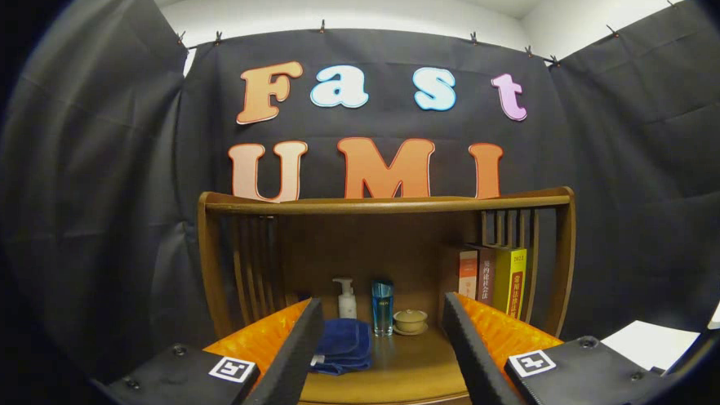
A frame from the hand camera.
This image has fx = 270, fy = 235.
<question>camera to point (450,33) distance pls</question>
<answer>120.2cm</answer>
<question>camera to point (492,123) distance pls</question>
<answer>103.1cm</answer>
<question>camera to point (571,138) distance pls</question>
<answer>107.2cm</answer>
